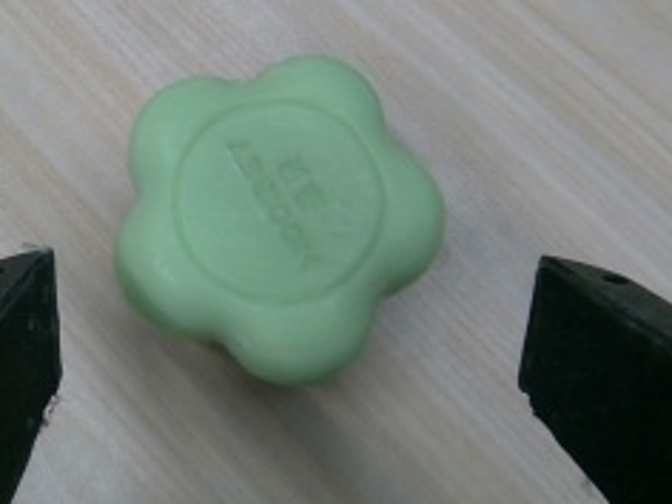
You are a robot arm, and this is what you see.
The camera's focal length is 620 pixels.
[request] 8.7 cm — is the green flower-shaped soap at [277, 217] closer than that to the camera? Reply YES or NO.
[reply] NO
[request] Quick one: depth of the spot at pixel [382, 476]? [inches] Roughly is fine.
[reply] 6 in
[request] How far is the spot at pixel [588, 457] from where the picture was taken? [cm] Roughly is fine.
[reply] 9 cm
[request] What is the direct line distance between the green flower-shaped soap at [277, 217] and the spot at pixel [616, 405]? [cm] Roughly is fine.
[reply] 6 cm
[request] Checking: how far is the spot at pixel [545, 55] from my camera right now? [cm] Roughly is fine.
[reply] 17 cm
